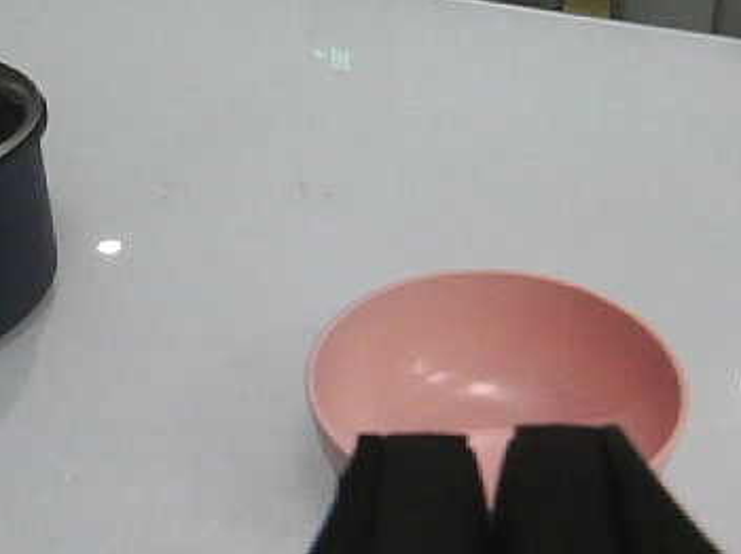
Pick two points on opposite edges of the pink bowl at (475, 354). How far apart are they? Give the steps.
True size ≈ 13.6 cm
Edge pixels: (308, 384), (682, 384)
Size in pixels = 682 - 308 = 374 px
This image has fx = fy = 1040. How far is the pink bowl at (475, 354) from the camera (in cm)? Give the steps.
Distance from the camera = focal length * true size / size in pixels = 1040 * 13.6 / 374 = 37.8 cm
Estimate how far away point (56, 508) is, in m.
0.378
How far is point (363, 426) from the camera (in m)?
0.405
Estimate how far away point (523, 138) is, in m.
0.683
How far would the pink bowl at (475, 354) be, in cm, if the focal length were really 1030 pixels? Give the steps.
Distance from the camera = focal length * true size / size in pixels = 1030 * 13.6 / 374 = 37.5 cm
